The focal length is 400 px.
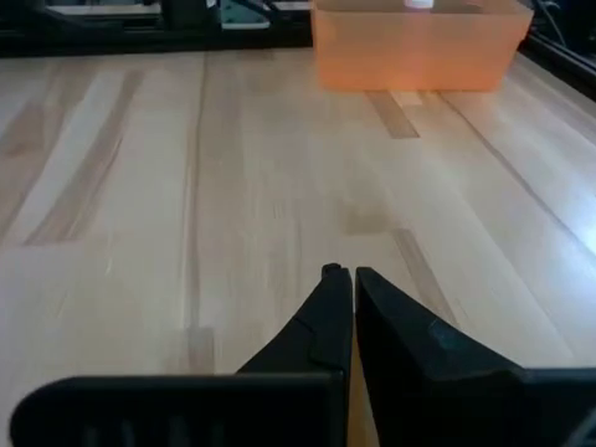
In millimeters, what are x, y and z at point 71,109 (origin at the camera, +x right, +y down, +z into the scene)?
(-180, -90, 327)

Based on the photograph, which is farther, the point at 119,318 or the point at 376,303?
the point at 119,318

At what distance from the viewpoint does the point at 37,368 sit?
16.7 centimetres

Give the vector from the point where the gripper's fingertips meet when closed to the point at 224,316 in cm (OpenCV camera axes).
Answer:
(-5.0, 2.4, 7.5)

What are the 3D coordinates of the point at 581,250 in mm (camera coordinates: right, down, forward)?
(156, 15, 212)

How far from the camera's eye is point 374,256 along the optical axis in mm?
209

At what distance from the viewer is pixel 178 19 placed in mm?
407

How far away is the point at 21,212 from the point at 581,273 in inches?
12.14

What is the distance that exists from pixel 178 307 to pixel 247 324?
0.034 meters

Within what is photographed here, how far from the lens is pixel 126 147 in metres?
0.288

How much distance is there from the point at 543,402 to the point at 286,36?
0.424 metres

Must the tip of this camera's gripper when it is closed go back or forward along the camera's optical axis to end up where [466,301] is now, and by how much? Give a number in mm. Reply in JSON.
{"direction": "forward", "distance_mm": 79}

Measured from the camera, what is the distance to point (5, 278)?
201 millimetres

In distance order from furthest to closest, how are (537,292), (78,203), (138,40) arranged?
(138,40) > (78,203) > (537,292)

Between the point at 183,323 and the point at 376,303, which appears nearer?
the point at 376,303

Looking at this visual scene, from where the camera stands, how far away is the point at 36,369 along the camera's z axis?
0.548ft

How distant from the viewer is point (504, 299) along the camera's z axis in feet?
0.616

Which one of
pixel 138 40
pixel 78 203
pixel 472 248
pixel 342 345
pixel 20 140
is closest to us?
pixel 342 345

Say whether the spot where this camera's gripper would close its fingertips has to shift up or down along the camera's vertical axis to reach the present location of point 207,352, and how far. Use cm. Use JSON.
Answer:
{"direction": "down", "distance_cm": 3.6}

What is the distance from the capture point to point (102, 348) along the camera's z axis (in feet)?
0.569

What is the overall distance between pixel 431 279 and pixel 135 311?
140 mm

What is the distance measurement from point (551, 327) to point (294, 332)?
0.160 meters

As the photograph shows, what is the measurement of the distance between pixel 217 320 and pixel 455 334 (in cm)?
13.3

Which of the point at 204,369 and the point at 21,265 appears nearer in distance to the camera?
the point at 204,369

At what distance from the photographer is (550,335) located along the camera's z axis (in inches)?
6.83

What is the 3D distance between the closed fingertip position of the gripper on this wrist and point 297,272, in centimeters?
9.5

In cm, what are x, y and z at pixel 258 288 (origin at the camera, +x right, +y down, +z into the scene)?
(-1.8, 3.1, 19.5)
